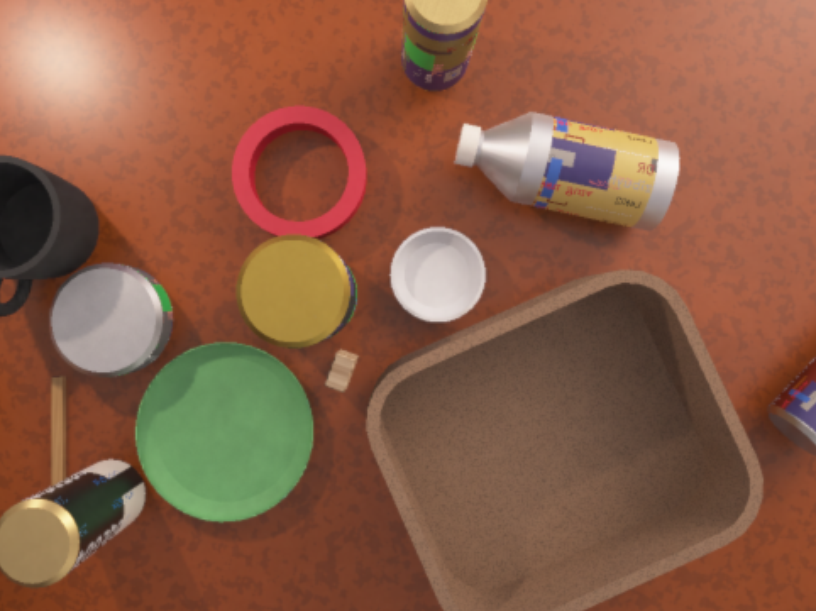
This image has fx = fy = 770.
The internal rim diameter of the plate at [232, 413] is 5.2 in.
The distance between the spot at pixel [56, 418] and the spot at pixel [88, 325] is 3.4 in.
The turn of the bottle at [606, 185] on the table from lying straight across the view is 12°.
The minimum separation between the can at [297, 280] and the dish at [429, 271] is 1.1 in.
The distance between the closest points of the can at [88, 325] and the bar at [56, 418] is 0.7 in.
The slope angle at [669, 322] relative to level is 90°.
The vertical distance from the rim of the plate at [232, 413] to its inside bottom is 0.4 in.
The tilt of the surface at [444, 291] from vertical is 90°.
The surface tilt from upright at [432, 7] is 90°.
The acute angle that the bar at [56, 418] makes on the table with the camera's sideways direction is 89°.
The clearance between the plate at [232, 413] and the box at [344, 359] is 0.8 in.
